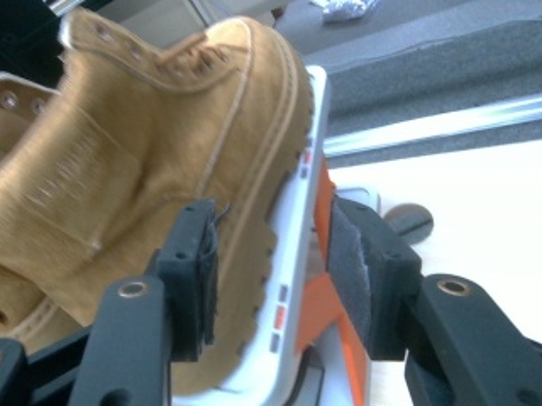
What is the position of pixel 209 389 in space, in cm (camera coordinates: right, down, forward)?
(-3.2, 9.6, 18.6)

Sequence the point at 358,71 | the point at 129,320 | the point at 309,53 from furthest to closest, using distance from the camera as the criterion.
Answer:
the point at 309,53 > the point at 358,71 > the point at 129,320

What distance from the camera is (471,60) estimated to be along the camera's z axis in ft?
4.210

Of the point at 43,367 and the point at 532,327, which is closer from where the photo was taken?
the point at 43,367

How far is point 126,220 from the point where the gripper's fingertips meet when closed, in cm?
10.9

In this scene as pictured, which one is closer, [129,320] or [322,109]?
[129,320]

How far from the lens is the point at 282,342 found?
183 millimetres

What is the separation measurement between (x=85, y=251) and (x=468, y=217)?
32.6 centimetres

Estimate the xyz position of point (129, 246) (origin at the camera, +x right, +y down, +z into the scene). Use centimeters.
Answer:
(-7.7, 2.3, 19.4)

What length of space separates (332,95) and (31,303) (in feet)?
4.731

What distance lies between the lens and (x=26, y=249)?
0.556 feet

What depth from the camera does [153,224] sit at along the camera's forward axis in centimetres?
19.6

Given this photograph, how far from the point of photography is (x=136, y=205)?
0.192 metres

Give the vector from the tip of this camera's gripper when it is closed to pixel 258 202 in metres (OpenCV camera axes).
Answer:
(-0.007, -0.007, 0.103)

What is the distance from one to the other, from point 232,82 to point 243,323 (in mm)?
140

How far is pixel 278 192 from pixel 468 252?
20.2 cm

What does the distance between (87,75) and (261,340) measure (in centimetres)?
15.6

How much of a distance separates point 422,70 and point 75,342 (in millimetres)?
1507

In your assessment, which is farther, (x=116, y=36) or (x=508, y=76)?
(x=508, y=76)

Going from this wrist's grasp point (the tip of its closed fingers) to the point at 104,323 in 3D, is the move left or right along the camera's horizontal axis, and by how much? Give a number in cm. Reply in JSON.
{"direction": "left", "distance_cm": 2.6}

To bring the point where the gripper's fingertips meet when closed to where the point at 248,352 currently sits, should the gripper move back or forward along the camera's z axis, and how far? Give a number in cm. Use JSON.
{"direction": "forward", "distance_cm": 7.5}

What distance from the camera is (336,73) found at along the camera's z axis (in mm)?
1586

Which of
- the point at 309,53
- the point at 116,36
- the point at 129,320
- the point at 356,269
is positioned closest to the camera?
the point at 129,320

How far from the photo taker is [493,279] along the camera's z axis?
1.044 ft

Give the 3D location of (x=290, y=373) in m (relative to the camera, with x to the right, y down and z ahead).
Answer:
(0.009, 0.084, 0.183)

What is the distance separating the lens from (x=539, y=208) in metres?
0.332

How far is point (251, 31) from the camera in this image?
234 mm
